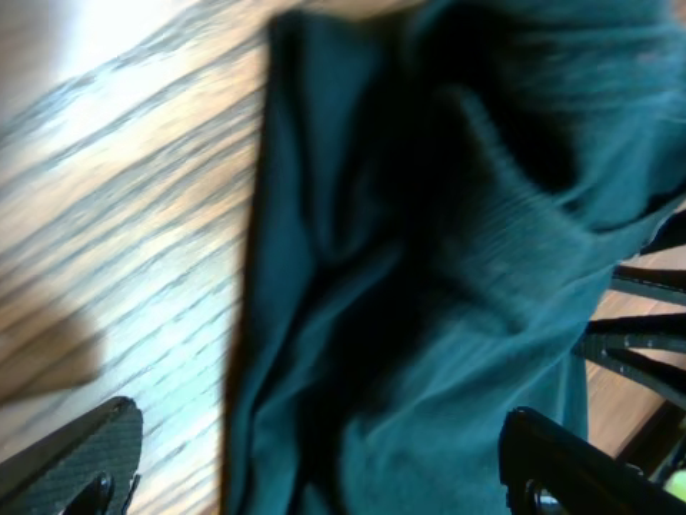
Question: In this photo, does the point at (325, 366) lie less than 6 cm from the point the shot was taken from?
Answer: nope

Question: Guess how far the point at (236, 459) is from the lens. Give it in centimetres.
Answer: 13.3

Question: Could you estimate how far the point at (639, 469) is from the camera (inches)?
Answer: 18.1

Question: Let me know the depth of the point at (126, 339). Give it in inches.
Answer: 3.9

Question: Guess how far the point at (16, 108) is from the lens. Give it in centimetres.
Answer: 7.3

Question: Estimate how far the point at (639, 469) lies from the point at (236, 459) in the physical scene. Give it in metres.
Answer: 0.479

